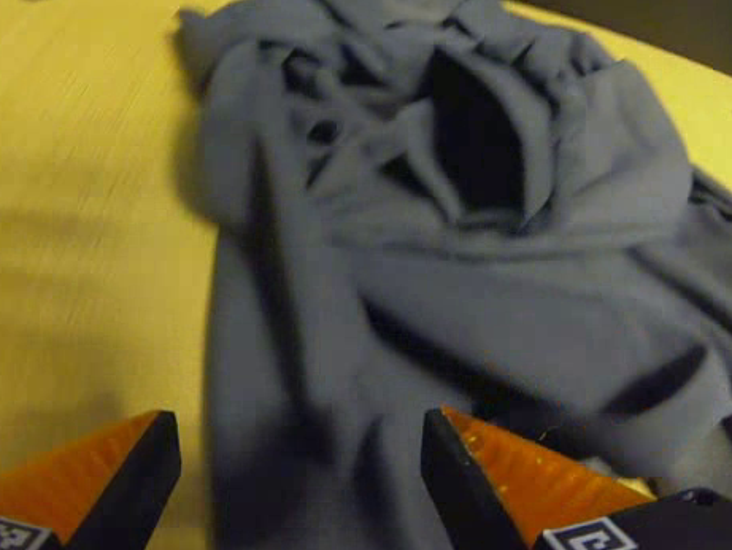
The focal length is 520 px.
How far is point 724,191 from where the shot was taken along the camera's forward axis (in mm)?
331

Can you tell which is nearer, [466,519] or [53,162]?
[466,519]

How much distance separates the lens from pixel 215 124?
0.785 ft

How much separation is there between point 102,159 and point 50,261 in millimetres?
81

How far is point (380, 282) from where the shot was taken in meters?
0.222

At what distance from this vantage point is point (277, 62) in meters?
0.259

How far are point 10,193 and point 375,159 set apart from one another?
20.1 centimetres

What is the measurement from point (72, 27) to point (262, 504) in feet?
1.339

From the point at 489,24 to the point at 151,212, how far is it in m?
0.385

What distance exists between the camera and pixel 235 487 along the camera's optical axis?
0.181 meters

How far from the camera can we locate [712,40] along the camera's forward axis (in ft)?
1.699

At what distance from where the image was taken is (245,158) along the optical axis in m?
0.238

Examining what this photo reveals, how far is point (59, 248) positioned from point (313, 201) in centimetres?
13.1

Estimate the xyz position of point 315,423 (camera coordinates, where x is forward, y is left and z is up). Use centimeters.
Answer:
(19.8, 1.9, -6.9)

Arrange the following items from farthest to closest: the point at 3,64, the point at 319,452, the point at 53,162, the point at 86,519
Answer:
the point at 3,64
the point at 53,162
the point at 319,452
the point at 86,519

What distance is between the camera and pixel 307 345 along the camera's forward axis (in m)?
0.202

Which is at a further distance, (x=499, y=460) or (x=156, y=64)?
(x=156, y=64)

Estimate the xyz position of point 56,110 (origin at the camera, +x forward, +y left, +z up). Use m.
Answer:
(0.267, 0.199, 0.115)

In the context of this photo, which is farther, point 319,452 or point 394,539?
point 319,452

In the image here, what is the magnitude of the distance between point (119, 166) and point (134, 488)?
21.7cm

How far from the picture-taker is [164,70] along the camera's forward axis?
0.310 metres

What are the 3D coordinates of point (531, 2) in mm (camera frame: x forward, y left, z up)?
(500, -209, 353)

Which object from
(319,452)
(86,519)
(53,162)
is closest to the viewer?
(86,519)
